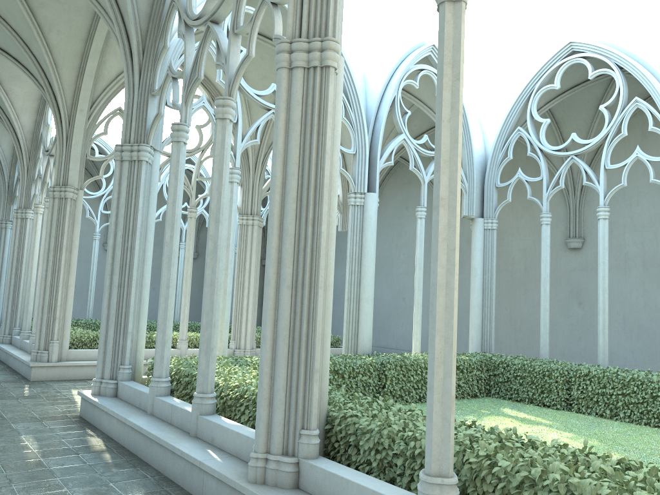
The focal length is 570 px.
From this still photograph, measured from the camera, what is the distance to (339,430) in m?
4.84

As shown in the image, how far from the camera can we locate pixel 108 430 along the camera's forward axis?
24.2 ft

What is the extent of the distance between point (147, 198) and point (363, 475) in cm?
600

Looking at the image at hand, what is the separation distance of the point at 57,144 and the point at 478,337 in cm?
1038

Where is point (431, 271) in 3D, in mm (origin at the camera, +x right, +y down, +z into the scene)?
(642, 149, 3612)

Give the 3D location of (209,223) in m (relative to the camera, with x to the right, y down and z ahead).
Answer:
(-1.33, -0.26, 6.30)

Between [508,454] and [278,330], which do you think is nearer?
[508,454]

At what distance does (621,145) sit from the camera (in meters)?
15.6

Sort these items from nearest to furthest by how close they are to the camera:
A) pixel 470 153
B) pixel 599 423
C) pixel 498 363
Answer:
1. pixel 599 423
2. pixel 498 363
3. pixel 470 153

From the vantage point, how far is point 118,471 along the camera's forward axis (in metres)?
5.87

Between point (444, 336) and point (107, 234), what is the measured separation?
947 inches

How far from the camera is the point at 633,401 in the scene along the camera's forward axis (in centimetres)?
962

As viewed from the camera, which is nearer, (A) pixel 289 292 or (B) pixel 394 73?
(A) pixel 289 292

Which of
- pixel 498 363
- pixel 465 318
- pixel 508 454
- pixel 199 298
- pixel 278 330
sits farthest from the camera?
pixel 199 298

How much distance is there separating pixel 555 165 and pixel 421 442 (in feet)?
47.3

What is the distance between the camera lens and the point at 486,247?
13.6 meters

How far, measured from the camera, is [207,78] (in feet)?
47.7

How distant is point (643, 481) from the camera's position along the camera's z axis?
3.35 meters

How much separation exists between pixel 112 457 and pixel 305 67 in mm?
4701

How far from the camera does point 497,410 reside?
10.3m

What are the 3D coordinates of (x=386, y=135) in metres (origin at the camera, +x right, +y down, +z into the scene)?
(1.66, -3.29, 16.82)

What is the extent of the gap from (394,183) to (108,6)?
1530cm

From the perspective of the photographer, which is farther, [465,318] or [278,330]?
[465,318]
